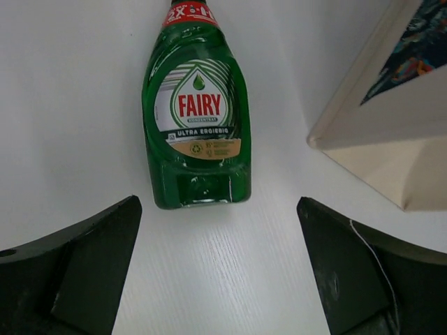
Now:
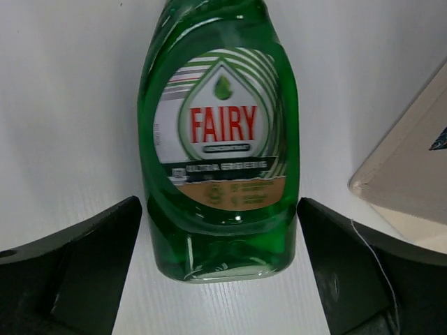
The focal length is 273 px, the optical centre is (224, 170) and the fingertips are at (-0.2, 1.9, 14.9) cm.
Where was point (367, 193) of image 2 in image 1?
[321, 144]
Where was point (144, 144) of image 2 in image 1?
[147, 119]
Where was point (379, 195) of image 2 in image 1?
[330, 144]
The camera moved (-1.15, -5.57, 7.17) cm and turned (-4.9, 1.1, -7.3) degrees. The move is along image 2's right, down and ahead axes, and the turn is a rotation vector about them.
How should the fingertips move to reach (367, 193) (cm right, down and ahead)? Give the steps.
Match in image 1: (321, 144)
Lens distortion: small
Corrected for the turn = (321, 144) rotated by (4.9, -1.1, 7.3) degrees = (320, 133)
Disparity in y = 133 − 193 = -60 px
Pixels from centre = 133 − 170 = -37 px
Depth = (focal length × move down − pixels from centre × move ahead) ÷ disparity = (273 × (-5.57) − (-37) × 7.17) ÷ (-60) = (-1520.61 − (-265.29)) ÷ (-60) = -1255.32 ÷ (-60) = 20.9 cm
Right of the camera = (x − centre x) × depth ÷ focal length = (367 − 224) × 20.9 ÷ 273 = 10.9 cm
Down from the camera = (y − centre y) × depth ÷ focal length = (193 − 170) × 20.9 ÷ 273 = 1.8 cm
From the fingertips = (right, down, depth) − fingertips = (10.9, 1.8, 20.9) − (-0.2, 1.9, 14.9) = (11.1, -0.1, 6.0) cm
If I closed now, would that point be between the fingertips? no
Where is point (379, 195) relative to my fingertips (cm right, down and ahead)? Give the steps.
Match in image 1: (330, 144)
Lens distortion: small
Corrected for the turn = (330, 144) rotated by (4.9, -1.1, 7.3) degrees = (329, 134)
Disparity in y = 134 − 195 = -61 px
Pixels from centre = 134 − 170 = -36 px
Depth = (focal length × move down − pixels from centre × move ahead) ÷ disparity = (273 × (-5.57) − (-36) × 7.17) ÷ (-61) = (-1520.61 − (-258.12)) ÷ (-61) = -1262.49 ÷ (-61) = 20.7 cm
Right of the camera ≈ 11.9 cm
Down from the camera ≈ 2.0 cm
From the fingertips = (right, down, depth) − fingertips = (11.9, 2.0, 20.7) − (-0.2, 1.9, 14.9) = (12.1, 0.1, 5.8) cm
If I closed now, would that point be between the fingertips? no
